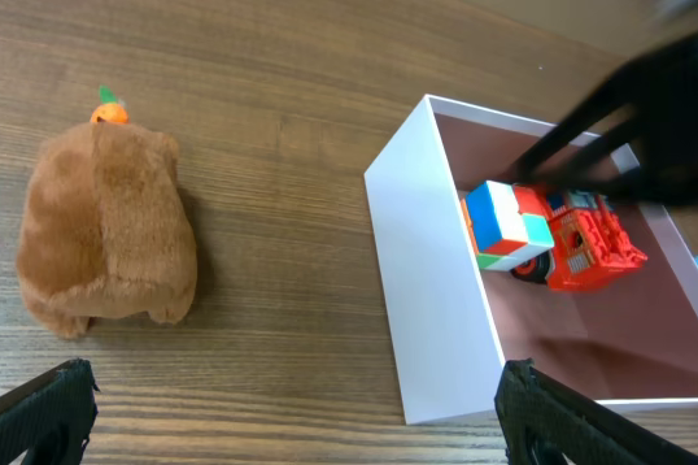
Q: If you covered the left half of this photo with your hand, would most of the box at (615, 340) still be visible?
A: yes
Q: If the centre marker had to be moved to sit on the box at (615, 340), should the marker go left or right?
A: right
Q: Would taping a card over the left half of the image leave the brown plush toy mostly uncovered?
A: no
